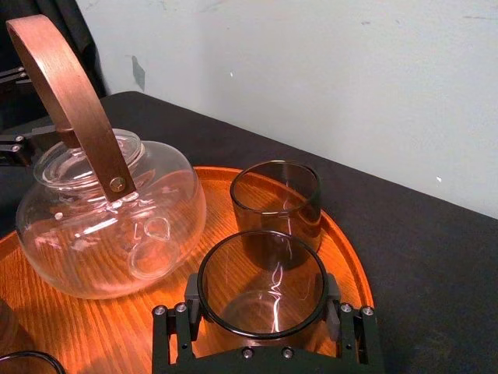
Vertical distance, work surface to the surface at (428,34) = 13 centimetres
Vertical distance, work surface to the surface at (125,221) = 7 centimetres
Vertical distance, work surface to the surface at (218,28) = 14 centimetres
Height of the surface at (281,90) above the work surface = 7 centimetres
